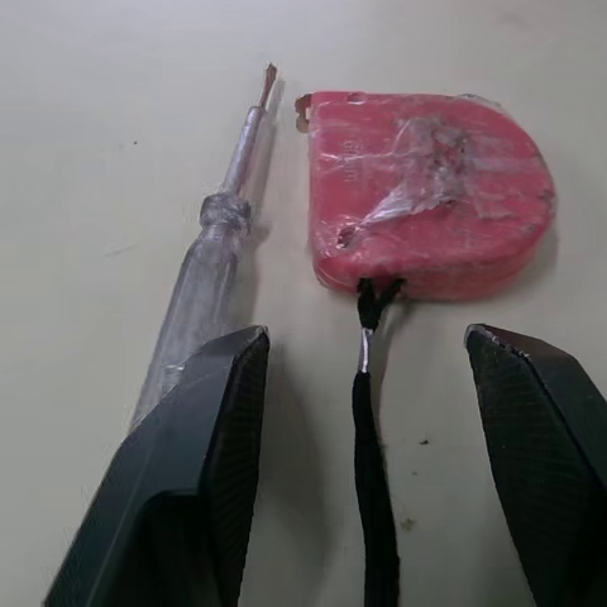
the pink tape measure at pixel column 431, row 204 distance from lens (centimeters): 11.2
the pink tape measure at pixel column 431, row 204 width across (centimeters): 5.8
